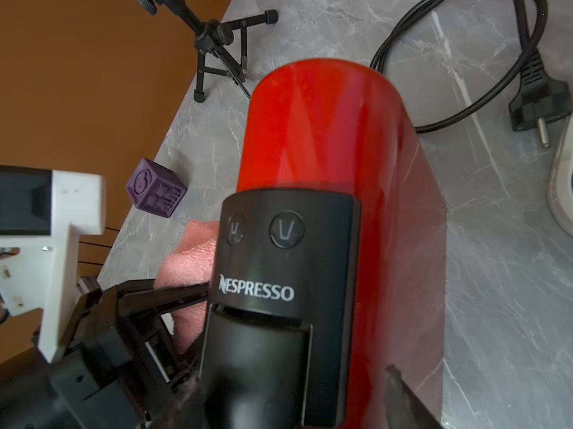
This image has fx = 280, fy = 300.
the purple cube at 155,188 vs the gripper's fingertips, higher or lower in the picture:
higher
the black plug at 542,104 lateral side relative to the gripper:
right
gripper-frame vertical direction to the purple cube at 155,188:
down
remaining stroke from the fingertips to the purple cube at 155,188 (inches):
13
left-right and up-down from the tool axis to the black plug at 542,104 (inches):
7 to the right / 3 up
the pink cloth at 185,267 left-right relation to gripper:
left
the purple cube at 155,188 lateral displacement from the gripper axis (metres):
0.21 to the left
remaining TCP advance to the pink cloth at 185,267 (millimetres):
85
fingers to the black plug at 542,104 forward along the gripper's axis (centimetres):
17
